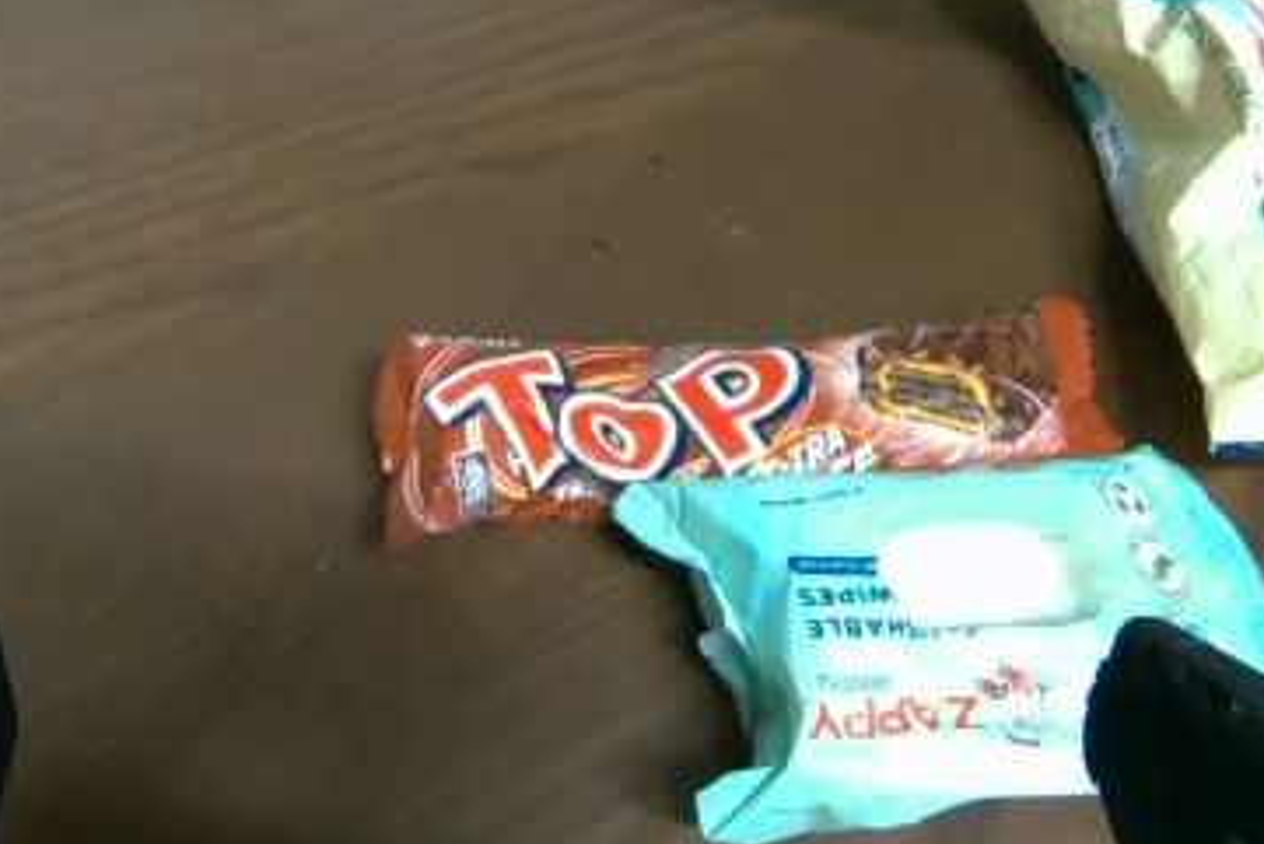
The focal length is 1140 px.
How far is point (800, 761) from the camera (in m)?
0.20
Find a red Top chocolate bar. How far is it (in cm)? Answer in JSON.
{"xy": [516, 422], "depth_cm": 25.7}
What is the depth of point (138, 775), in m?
0.22
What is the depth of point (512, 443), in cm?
25.6
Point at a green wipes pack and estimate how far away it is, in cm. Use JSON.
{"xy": [922, 597], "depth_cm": 21.0}
